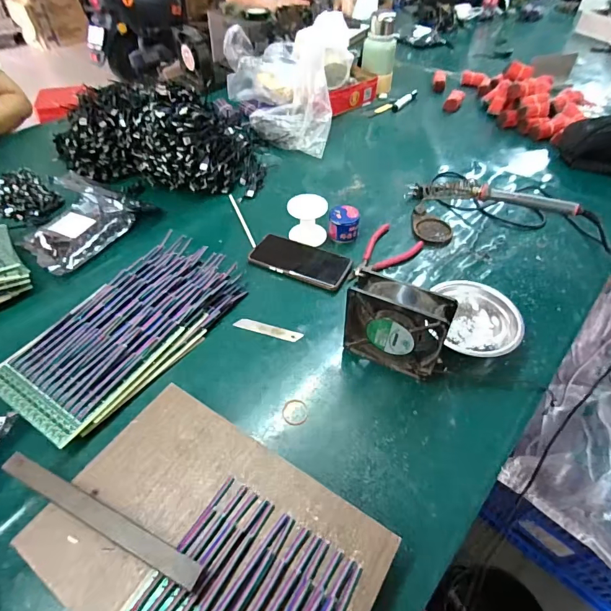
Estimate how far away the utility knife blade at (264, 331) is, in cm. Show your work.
Edge pixels: (236, 321), (300, 339)
Physical size parallel to the image plane ≈ 9.7 cm
Size in the image = sqrt((300 - 236)^2 + (339 - 321)^2) = 66 px
Focal length ≈ 390 px
Distance = focal length * physical size / size in the image = 390 * 9.7 / 66 = 57.3 cm
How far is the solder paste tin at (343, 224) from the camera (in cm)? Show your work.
Edge pixels: (343, 205), (343, 243)
Physical size parallel to the image plane ≈ 6.7 cm
Size in the image = 243 - 205 = 38 px
Distance = focal length * physical size / size in the image = 390 * 6.7 / 38 = 68.8 cm
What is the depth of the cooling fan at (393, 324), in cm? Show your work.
Edge pixels: (345, 301), (447, 336)
Physical size parallel to the image plane ≈ 13.3 cm
Size in the image = sqrt((447 - 345)^2 + (336 - 301)^2) = 108 px
Distance = focal length * physical size / size in the image = 390 * 13.3 / 108 = 48.0 cm
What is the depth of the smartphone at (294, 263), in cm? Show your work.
Edge pixels: (254, 247), (347, 278)
Physical size parallel to the image plane ≈ 16.1 cm
Size in the image = sqrt((347 - 254)^2 + (278 - 247)^2) = 98 px
Distance = focal length * physical size / size in the image = 390 * 16.1 / 98 = 64.1 cm
